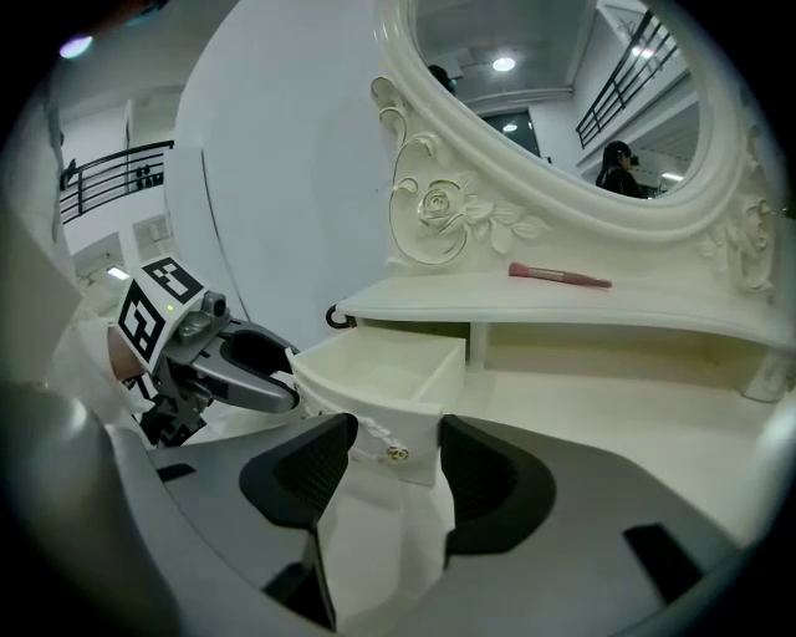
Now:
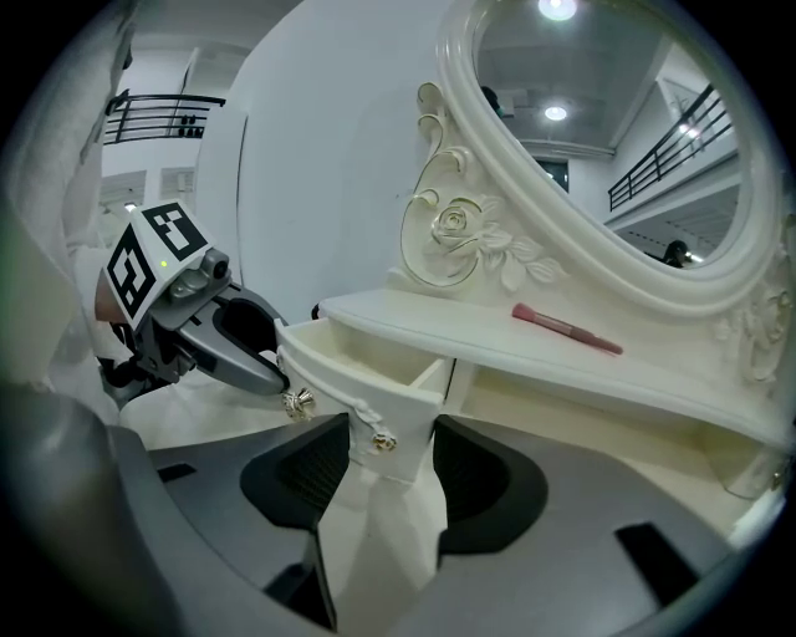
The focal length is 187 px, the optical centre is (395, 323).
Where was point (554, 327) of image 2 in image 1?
[547, 277]
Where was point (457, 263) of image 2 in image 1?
[448, 239]
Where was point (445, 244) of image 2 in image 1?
[434, 225]
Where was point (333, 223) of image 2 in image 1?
[321, 230]
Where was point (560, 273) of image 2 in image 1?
[543, 227]
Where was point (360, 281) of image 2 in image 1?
[361, 278]
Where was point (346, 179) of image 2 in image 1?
[322, 186]
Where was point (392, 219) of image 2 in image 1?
[377, 213]
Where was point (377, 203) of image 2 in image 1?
[359, 201]
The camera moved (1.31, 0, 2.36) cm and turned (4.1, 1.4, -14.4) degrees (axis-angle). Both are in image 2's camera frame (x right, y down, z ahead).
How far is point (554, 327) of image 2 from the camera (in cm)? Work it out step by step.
Match in image 1: (547, 277)
Lens distortion: too large to triangulate
Depth ≈ 14.9 cm
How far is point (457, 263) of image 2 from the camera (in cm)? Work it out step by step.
Match in image 1: (448, 239)
Lens distortion: small
With the camera's turn undone = (448, 239) rotated by (-4.1, -1.4, 14.4) degrees = (459, 270)
Disparity in y = 270 - 263 = 7 px, too small to triangulate
Depth ≈ 22.8 cm
